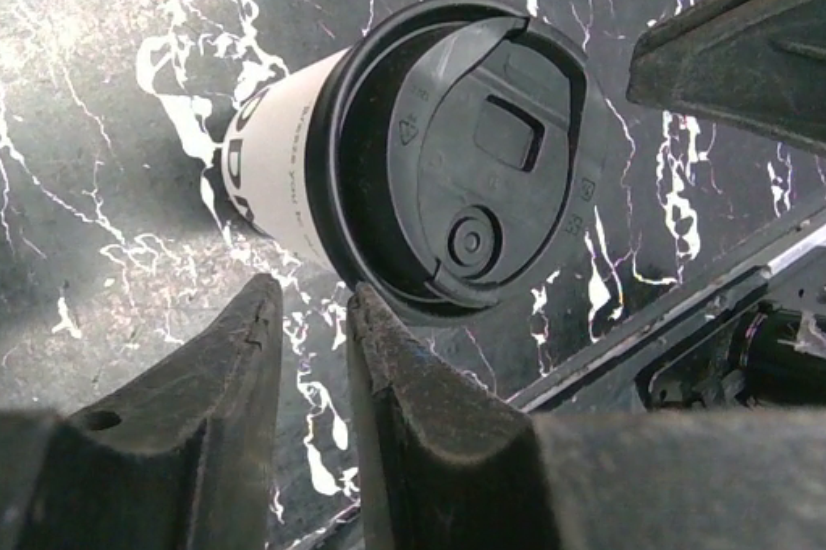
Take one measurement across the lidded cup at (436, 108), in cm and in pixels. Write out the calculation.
Real size ~ 8.1 cm
Edges: (343, 280), (495, 2)
Apparent size = sqrt((495 - 343)**2 + (280 - 2)**2) = 317 px
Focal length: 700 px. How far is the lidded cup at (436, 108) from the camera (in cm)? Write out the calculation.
Distance = focal length * real size / apparent size = 700 * 8.1 / 317 = 17.9 cm
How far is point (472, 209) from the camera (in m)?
0.173
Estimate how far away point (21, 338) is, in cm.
24.3
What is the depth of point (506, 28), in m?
0.172
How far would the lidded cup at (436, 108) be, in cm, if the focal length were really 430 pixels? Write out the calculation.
Distance = focal length * real size / apparent size = 430 * 8.1 / 317 = 11.0 cm
